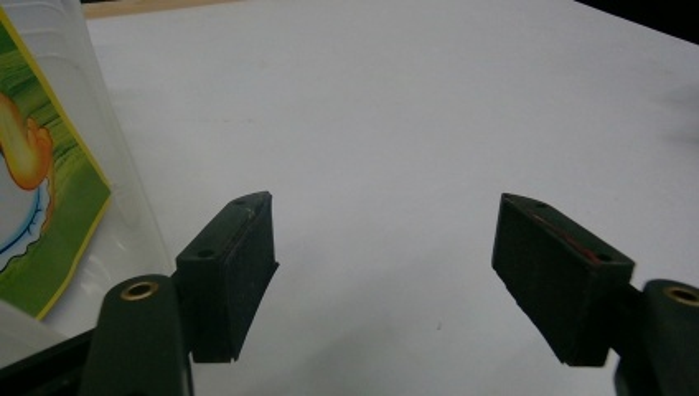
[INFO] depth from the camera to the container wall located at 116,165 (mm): 176
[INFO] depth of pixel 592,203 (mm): 193
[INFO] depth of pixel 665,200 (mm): 200
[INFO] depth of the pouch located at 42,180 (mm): 115
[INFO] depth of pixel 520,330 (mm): 139
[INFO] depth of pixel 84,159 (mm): 139
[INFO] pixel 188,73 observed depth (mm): 246
